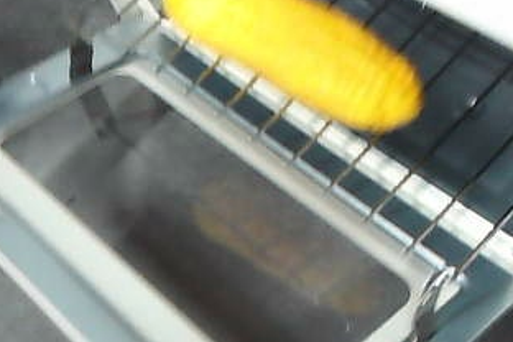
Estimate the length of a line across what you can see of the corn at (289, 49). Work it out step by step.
Actual span ≈ 4.2 cm
Opposite edges: (270, 82), (318, 1)
Apparent span = √((318 - 270)² + (82 - 1)²) = 94 px
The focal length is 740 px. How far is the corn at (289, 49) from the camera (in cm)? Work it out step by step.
Depth = focal length × actual span / apparent span = 740 × 4.2 / 94 = 33.1 cm
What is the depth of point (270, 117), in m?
0.413
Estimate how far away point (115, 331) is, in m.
0.347
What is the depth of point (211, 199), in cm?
44.0
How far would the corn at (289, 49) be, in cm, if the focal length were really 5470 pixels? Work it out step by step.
Depth = focal length × actual span / apparent span = 5470 × 4.2 / 94 = 244.4 cm
